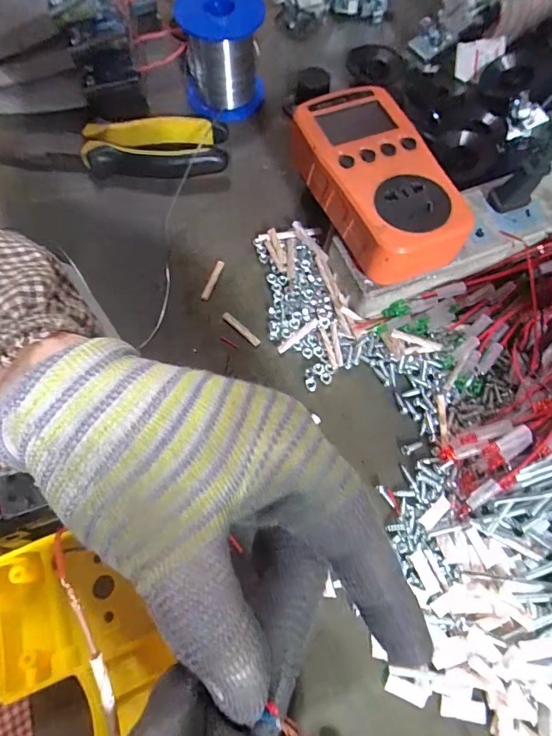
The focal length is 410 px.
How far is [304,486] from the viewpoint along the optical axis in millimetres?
125

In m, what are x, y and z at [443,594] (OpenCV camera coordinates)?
(0.082, 0.111, 0.202)

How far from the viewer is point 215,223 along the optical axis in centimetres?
29.0

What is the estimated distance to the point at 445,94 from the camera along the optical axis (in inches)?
11.84

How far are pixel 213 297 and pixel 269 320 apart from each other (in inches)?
1.56

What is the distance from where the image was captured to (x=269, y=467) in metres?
0.12

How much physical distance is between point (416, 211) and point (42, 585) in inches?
10.34

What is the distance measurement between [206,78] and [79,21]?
0.274 feet

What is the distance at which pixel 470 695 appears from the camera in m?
0.19

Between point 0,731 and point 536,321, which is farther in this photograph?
point 536,321

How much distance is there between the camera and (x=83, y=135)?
292 mm

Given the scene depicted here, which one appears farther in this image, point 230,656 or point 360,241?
point 360,241

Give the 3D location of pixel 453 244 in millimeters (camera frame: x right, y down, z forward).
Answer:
(93, -64, 215)

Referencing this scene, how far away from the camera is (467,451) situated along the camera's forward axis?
0.722 feet

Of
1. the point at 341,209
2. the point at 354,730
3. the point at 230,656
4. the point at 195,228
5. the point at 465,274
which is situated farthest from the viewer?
the point at 195,228

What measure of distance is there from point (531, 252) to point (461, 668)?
0.755ft

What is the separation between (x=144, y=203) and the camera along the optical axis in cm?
29.6

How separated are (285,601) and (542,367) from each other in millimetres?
193

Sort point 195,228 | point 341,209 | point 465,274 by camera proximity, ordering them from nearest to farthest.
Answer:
point 341,209, point 465,274, point 195,228

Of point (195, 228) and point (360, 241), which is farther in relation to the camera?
point (195, 228)

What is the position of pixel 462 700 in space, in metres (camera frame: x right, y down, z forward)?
(0.086, 0.154, 0.191)

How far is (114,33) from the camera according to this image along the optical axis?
28.2cm

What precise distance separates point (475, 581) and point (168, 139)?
0.34 m
